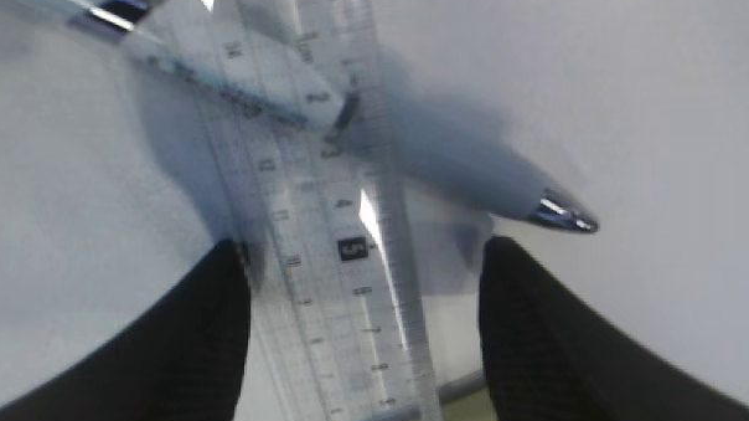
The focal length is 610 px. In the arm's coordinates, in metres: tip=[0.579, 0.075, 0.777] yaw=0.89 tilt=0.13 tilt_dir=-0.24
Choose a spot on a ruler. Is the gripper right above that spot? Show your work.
Ruler: at (318, 200)
Going straight down, the gripper lands at: (365, 282)
Gap right in the image ≈ -0.009 m
Gap up in the image ≈ 0.022 m
Image right, in the arm's axes = (cos(yaw), sin(yaw)) = (cos(0.89), sin(0.89)) = (0.629, 0.777)
Image up, in the arm's axes = (-sin(yaw), cos(yaw)) = (-0.777, 0.629)
Move = gap right · image right + gap up · image up = -0.009 · (0.629, 0.777) + 0.022 · (-0.777, 0.629) = (-0.023, 0.007) m
Target = tip + move = (0.579, 0.075) + (-0.023, 0.007) = (0.556, 0.082) m
Length of the move = √((-0.023)² + 0.007²) = 0.024 m
Lined up (within 0.02 m)? 0.024 ≥ 0.02, so no
